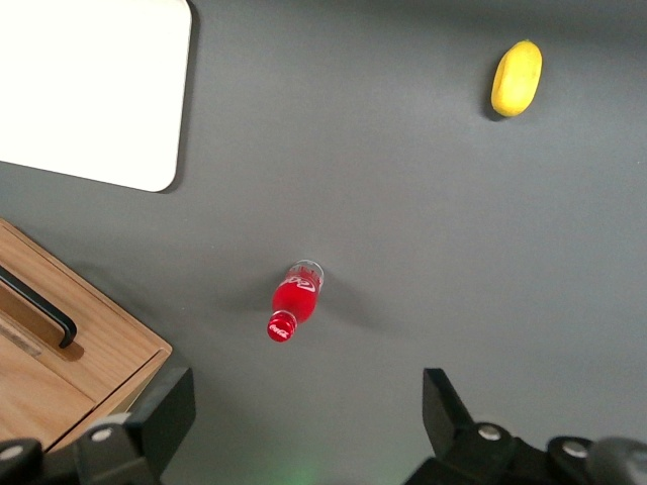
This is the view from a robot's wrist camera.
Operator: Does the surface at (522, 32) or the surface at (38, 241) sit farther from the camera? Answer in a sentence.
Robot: Comparing the surface at (38, 241) and the surface at (522, 32), the more distant object is the surface at (38, 241).
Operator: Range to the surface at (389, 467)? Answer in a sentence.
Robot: The surface at (389, 467) has a depth from the camera of 64.3 cm.
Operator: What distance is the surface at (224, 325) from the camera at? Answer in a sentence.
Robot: The distance between the lens and the surface at (224, 325) is 60.8 cm.
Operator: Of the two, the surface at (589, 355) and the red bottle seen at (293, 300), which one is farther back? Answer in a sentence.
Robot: Given the surface at (589, 355) and the red bottle seen at (293, 300), the farther one from the lens is the surface at (589, 355).
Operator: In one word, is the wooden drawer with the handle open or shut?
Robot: Shut
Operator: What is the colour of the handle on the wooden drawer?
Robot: Black
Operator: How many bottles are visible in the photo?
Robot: There is one bottle.
